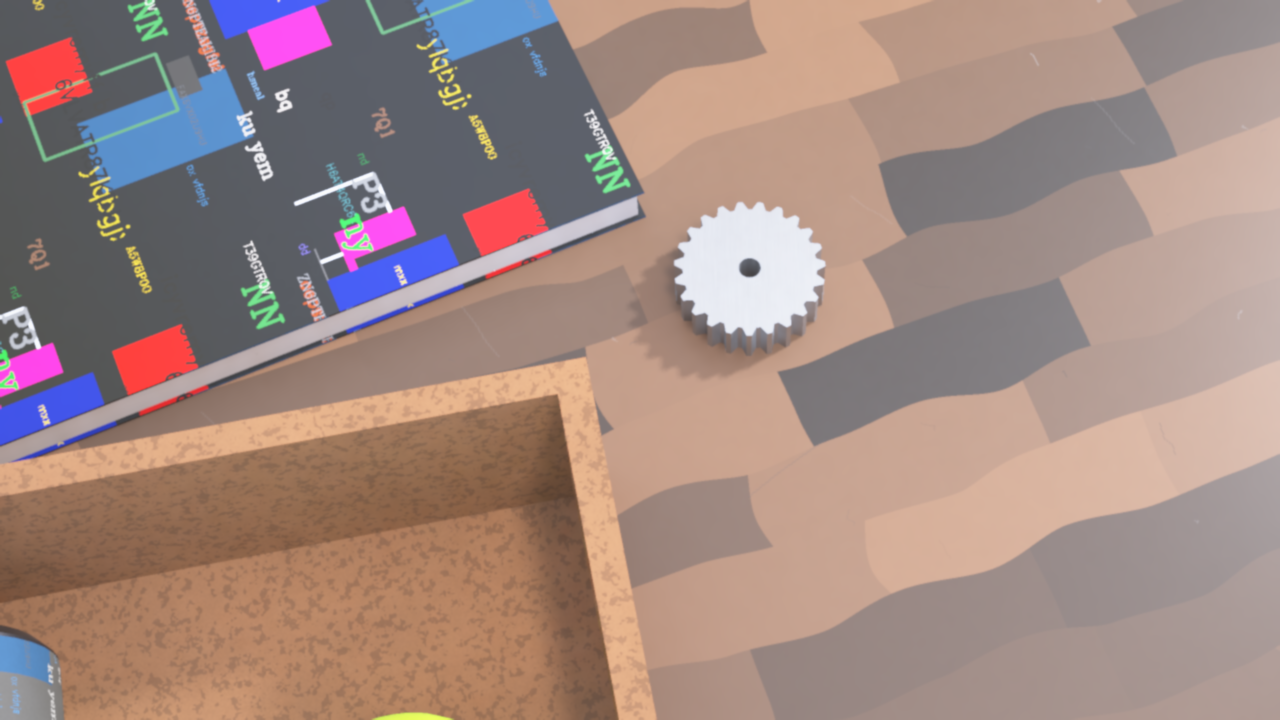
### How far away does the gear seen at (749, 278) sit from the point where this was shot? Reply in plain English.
The camera's distance to the gear seen at (749, 278) comes out to 27.0 inches.

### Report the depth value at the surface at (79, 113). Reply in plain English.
From where the picture was taken, the surface at (79, 113) is about 28.3 inches away.

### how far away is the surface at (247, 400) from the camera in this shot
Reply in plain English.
Relative to the camera, the surface at (247, 400) sits at a depth of 27.2 inches.

